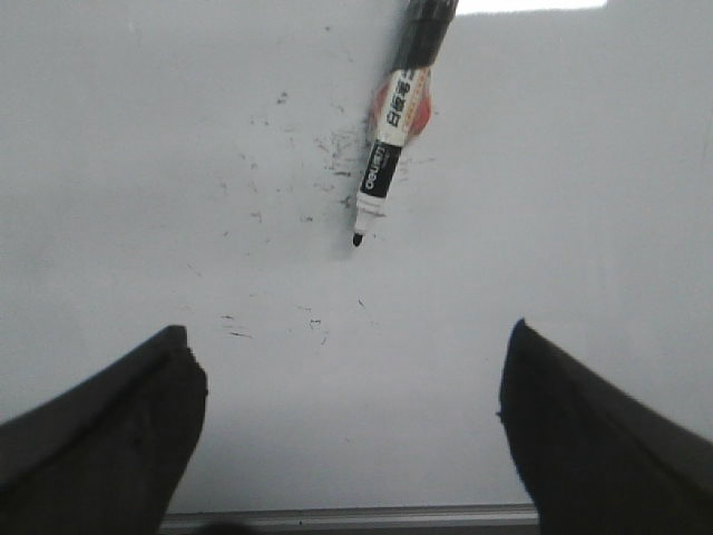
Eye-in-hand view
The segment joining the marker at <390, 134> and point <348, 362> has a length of 149 millimetres.
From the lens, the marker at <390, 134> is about 262 millimetres away.
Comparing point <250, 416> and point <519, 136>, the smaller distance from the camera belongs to point <519, 136>.
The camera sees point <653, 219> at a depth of 300 millimetres.
